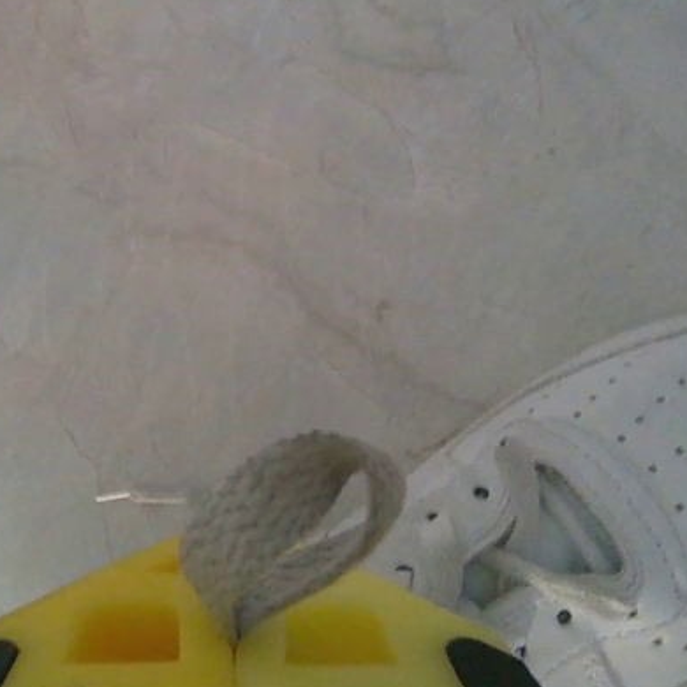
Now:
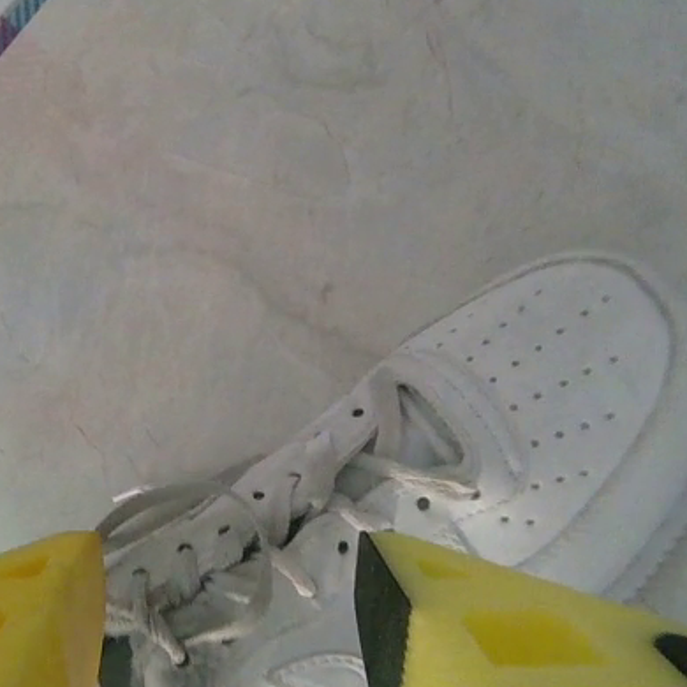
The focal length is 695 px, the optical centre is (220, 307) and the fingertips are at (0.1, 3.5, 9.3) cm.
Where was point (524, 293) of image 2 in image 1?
[681, 361]
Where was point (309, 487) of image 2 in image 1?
[433, 588]
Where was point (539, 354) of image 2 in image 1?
out of view
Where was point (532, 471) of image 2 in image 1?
out of view
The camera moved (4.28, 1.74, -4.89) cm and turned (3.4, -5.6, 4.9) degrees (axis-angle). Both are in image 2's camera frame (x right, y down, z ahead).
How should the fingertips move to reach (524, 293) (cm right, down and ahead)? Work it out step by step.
In image 1: (681, 361)
Lens distortion: small
Corrected for the turn = (681, 361) rotated by (-3.4, 5.6, -4.9) degrees = (794, 362)
Shift in x = 794 - 524 = 270 px
Pixels from centre = 794 - 220 = 574 px
Depth = (focal length * move right - pixels from centre * move ahead) / shift = (695 * 4.28 - 574 * (-4.89)) / 270 = (2974.6 - (-2806.86)) / 270 = 5781.46 / 270 = 21.4 cm
Right of the camera = (x - centre x) * depth / focal length = (524 - 220) * 21.4 / 695 = 9.4 cm
Down from the camera = (y - centre y) * depth / focal length = (293 - 307) * 21.4 / 695 = -0.4 cm
Offset = (right, down, depth) - fingertips = (9.4, -0.4, 21.4) - (0.1, 3.5, 9.3) = (9.3, -3.9, 12.1) cm
Would the fingertips close on that exact spot? no
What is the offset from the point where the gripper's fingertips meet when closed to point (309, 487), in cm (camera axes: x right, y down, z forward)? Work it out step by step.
In image 1: (433, 588)
Lens distortion: small
Corrected for the turn = (433, 588) rotated by (-3.4, 5.6, -4.9) degrees = (544, 625)
Shift in x = 544 - 309 = 235 px
Pixels from centre = 544 - 220 = 324 px
Depth = (focal length * move right - pixels from centre * move ahead) / shift = (695 * 4.28 - 324 * (-4.89)) / 235 = (2974.6 - (-1584.36)) / 235 = 4558.96 / 235 = 19.4 cm
Right of the camera = (x - centre x) * depth / focal length = (309 - 220) * 19.4 / 695 = 2.5 cm
Down from the camera = (y - centre y) * depth / focal length = (487 - 307) * 19.4 / 695 = 5.0 cm
Offset = (right, down, depth) - fingertips = (2.5, 5.0, 19.4) - (0.1, 3.5, 9.3) = (2.4, 1.5, 10.1) cm
Would the fingertips close on that exact spot? no
